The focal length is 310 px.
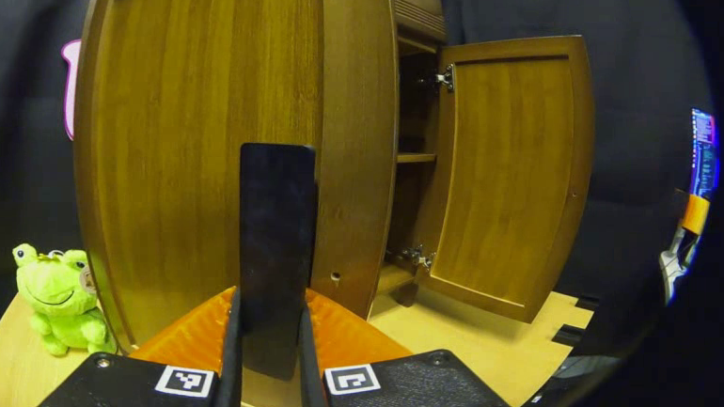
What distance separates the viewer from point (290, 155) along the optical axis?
96 mm

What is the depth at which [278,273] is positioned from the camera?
112 mm

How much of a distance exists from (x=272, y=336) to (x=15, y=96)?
0.577 meters

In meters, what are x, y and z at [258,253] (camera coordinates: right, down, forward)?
(-0.038, 0.022, 0.109)

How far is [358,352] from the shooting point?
9.5cm

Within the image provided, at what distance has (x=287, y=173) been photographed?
0.098 meters

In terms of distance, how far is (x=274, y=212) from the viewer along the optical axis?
0.102m

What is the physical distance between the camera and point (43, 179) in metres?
0.303

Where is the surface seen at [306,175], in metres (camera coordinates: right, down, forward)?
(-0.019, -0.011, 0.098)

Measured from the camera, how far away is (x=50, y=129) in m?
0.290

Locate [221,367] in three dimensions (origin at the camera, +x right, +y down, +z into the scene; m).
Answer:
(-0.037, 0.061, 0.074)

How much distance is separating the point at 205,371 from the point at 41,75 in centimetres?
58.8

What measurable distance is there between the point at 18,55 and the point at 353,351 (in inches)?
25.25

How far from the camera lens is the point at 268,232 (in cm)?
10.5

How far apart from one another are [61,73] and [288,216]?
0.559 m

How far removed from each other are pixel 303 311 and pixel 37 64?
0.598 m

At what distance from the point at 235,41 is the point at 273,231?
0.099 meters

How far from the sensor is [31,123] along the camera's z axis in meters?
0.252
